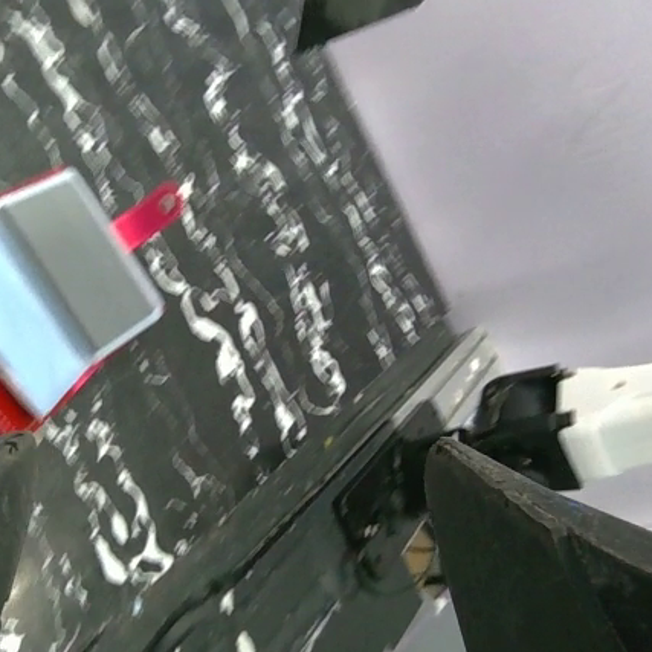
Question: For the red cover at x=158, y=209, what's the left/right correction for the gripper, in centimeters?
Answer: 4.6 left

Question: How far should I advance the hand so its fingertips are level with the red cover, in centimeters? Number only.
Answer: 24.9

